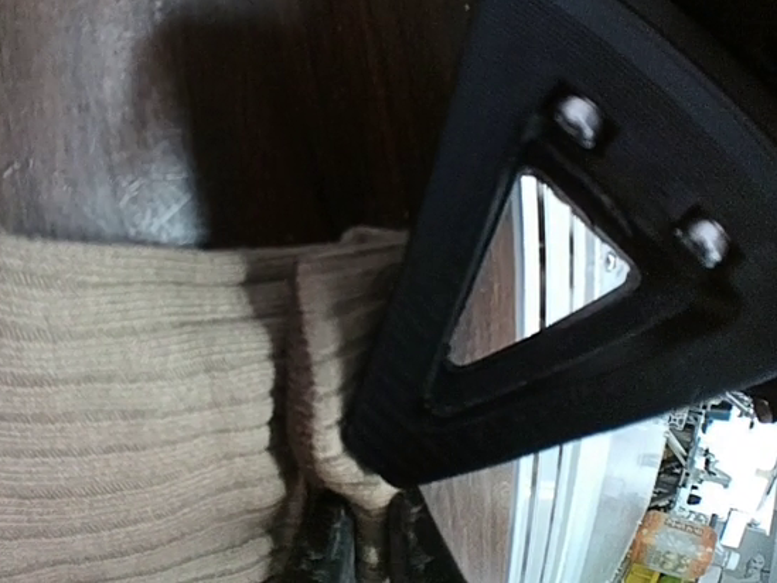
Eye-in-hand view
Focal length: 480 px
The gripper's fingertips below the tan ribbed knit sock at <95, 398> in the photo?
Yes
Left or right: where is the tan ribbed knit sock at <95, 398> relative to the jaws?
Left
